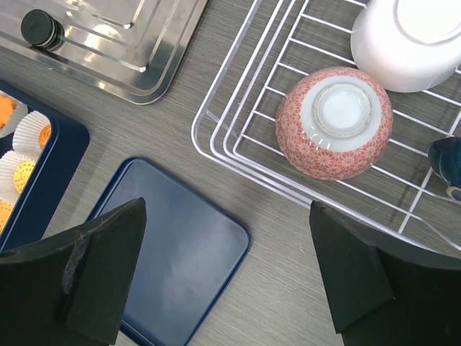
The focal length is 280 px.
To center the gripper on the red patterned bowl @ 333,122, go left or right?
right

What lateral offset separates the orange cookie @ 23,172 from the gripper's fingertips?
left 26.3cm

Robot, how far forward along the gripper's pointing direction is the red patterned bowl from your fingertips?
10.9cm

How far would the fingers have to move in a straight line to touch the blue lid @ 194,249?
20.0cm

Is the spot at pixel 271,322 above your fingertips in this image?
no

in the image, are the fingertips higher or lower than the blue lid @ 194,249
higher

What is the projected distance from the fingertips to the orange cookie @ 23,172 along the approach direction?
14.4cm

